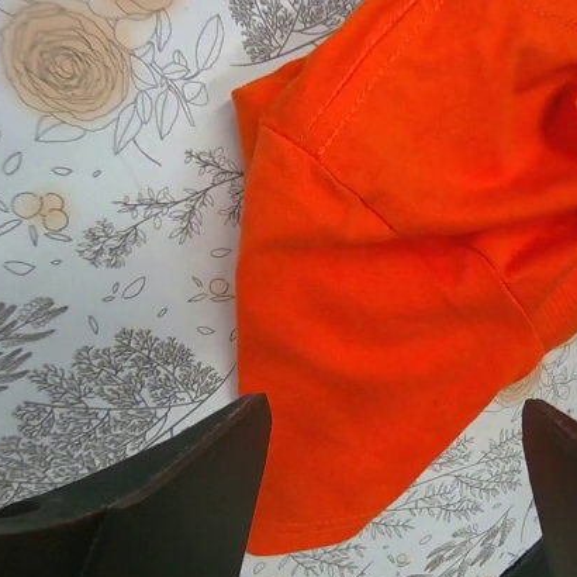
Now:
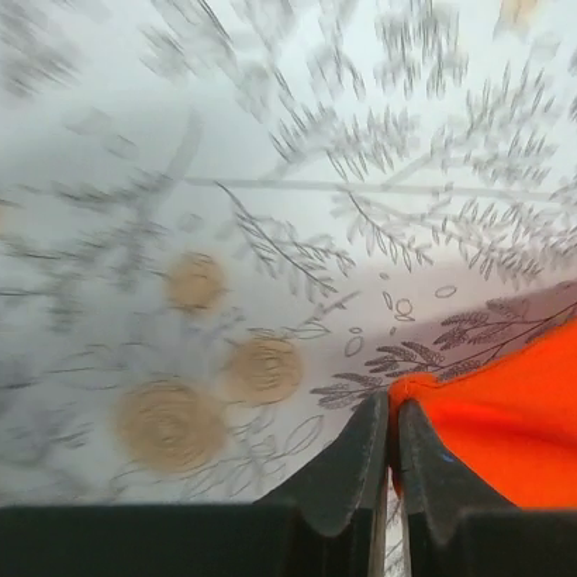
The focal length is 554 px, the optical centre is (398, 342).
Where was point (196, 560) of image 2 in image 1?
on the gripper
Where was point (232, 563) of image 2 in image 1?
on the gripper
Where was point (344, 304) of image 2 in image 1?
out of view
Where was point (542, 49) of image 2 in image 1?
out of view
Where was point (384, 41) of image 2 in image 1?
out of view
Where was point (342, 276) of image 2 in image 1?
out of view
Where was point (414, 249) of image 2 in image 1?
out of view
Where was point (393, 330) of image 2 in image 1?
out of view
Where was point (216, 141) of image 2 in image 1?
out of view
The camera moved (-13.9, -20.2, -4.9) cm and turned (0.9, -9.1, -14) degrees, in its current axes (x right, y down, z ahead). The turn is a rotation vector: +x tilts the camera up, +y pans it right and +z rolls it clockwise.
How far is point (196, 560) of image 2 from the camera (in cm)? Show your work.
In image 1: it moves with the camera, so can't triangulate
Depth ≈ 3.2 cm
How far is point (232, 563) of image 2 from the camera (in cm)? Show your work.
In image 1: it moves with the camera, so can't triangulate
Depth ≈ 3.2 cm
